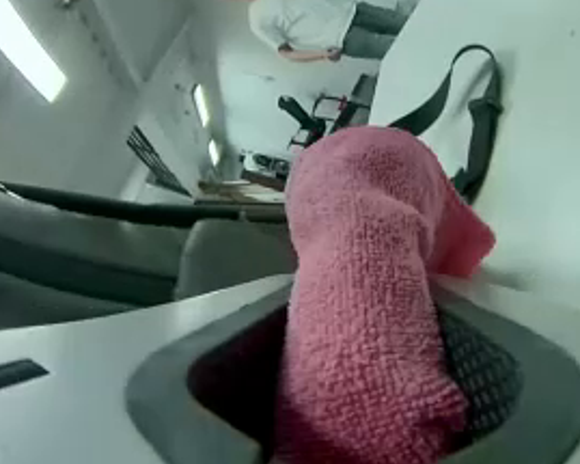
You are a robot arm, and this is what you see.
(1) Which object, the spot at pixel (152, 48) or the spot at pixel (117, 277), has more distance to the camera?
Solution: The spot at pixel (152, 48).
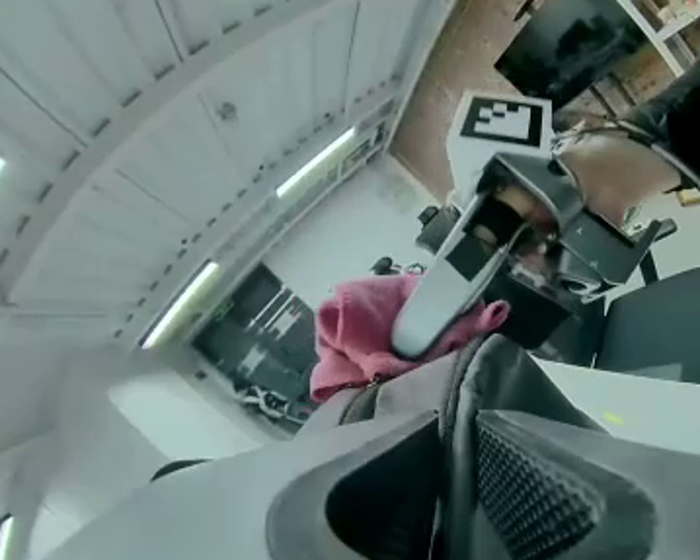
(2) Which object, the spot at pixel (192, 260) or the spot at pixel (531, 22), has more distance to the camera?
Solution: The spot at pixel (192, 260).
